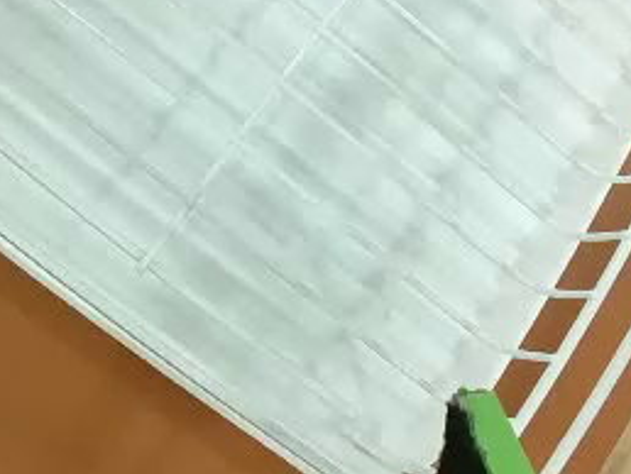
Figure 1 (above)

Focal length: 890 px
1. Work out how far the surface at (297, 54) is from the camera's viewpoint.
31.2cm
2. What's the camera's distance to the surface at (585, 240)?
34.1cm
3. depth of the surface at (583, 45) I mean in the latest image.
34.0cm
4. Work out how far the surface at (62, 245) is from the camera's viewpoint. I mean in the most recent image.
28.5cm
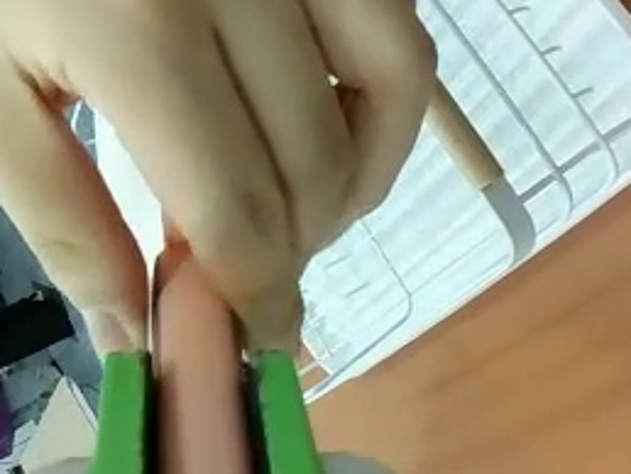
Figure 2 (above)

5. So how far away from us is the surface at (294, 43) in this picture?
18.5cm
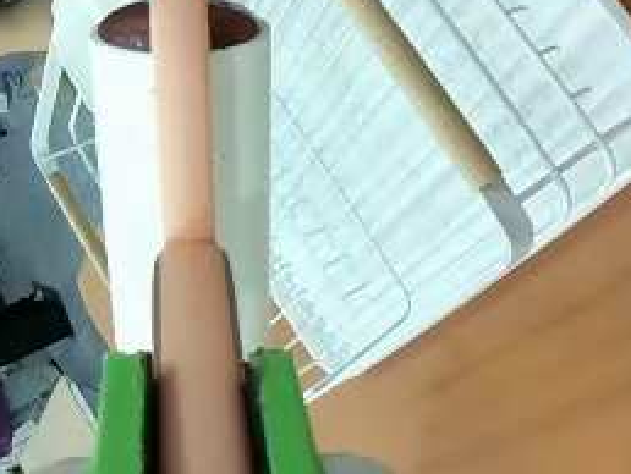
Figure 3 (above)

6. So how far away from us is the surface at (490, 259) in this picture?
55.8cm
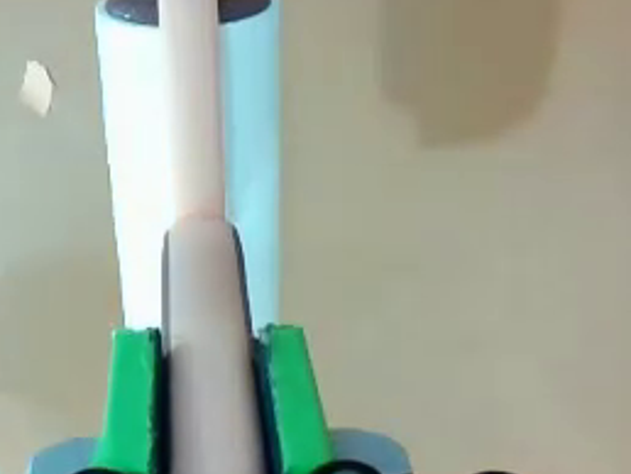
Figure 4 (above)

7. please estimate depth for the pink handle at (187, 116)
16.4cm
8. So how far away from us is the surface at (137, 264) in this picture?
19.7cm
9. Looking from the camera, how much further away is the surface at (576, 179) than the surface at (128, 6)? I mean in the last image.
10.5cm
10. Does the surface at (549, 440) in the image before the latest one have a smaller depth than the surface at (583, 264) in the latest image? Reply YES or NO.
NO
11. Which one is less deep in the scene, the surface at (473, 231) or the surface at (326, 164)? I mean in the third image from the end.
the surface at (326, 164)
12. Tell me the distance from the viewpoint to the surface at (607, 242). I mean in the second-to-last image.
48.0cm
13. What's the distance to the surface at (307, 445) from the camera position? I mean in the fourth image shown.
12.8cm
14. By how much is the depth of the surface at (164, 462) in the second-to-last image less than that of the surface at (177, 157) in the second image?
4.7cm
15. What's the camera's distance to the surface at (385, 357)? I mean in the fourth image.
35.8cm
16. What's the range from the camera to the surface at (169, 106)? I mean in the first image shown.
29.8cm
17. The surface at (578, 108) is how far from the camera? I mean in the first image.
33.9cm
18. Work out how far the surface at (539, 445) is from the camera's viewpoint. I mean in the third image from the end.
59.4cm
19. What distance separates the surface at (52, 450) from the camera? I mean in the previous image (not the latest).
242.6cm
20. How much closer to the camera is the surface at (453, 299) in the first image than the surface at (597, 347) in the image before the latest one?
19.5cm
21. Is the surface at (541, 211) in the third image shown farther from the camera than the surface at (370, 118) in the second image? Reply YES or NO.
YES
